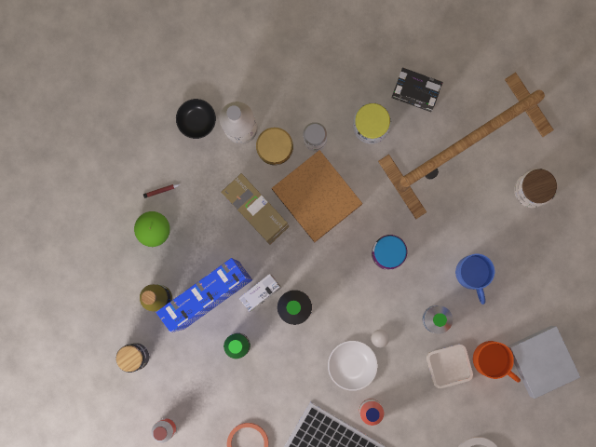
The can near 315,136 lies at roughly 3.52 m from the camera.
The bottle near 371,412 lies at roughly 3.47 m from the camera.
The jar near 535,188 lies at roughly 3.51 m from the camera.
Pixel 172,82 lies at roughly 3.67 m from the camera.
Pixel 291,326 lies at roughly 3.63 m from the camera.
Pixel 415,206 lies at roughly 3.63 m from the camera.
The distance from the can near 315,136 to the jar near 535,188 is 0.50 m.
